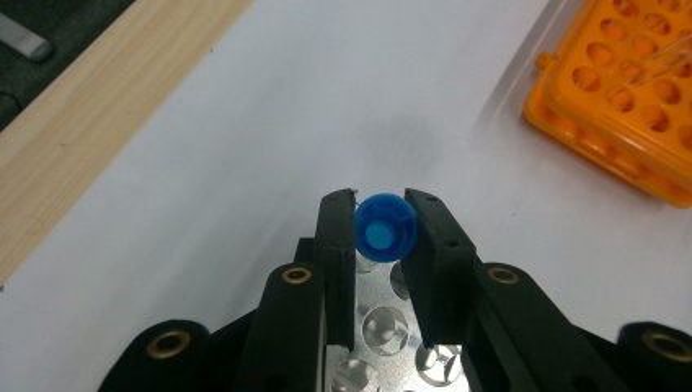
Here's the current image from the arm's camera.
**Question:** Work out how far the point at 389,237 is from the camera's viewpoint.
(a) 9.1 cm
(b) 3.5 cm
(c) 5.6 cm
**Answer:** a

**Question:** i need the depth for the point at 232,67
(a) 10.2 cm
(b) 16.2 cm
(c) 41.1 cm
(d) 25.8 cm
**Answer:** d

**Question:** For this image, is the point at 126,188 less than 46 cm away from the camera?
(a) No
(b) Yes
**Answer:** b

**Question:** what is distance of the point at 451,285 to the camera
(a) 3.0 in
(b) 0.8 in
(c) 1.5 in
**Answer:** a

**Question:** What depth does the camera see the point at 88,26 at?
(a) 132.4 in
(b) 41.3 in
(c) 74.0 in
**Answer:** b

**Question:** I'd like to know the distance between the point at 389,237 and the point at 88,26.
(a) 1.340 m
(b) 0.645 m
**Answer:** a

